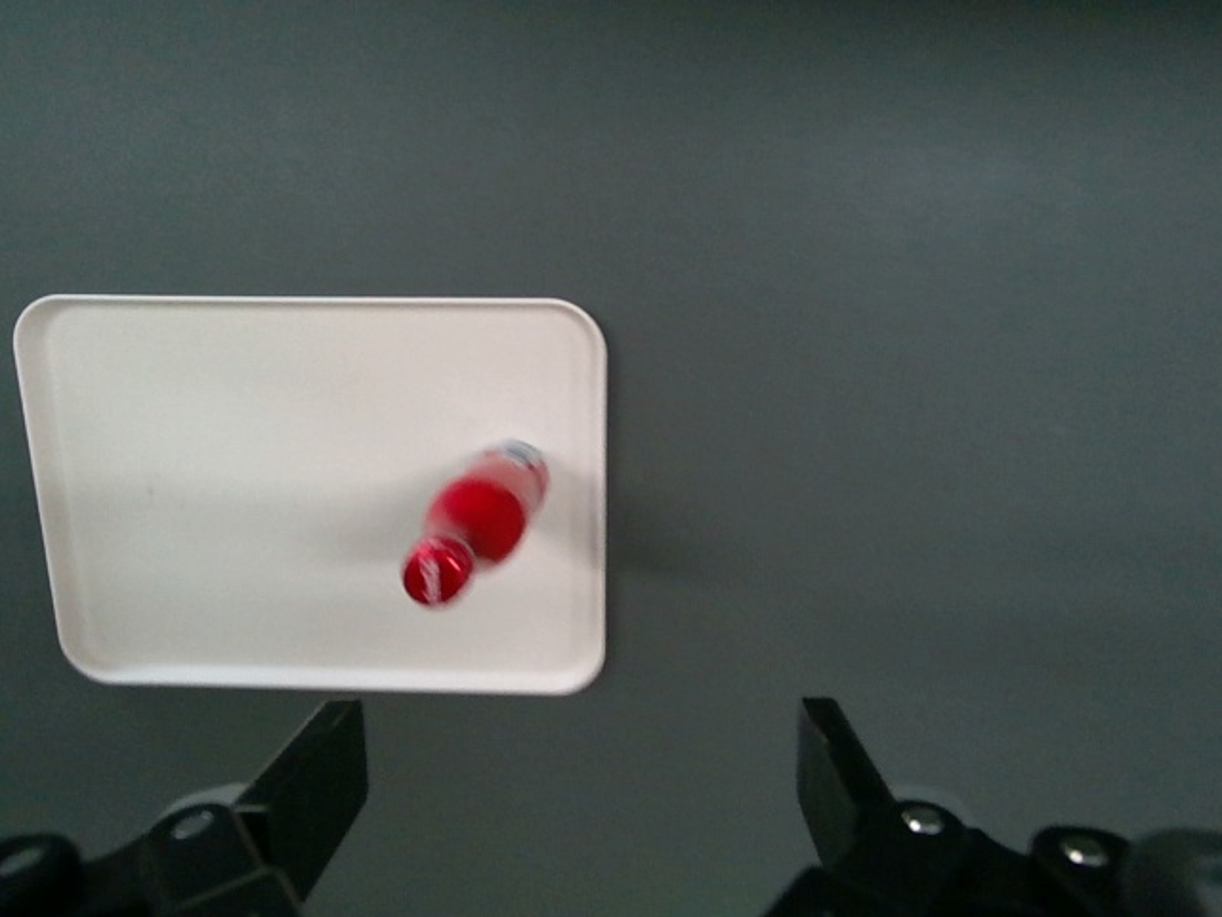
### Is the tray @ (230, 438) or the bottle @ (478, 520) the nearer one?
The bottle is closer.

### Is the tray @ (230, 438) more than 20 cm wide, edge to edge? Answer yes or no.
yes

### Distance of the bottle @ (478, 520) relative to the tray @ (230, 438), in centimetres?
approx 23.8 cm

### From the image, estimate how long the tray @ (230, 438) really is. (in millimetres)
around 390 mm

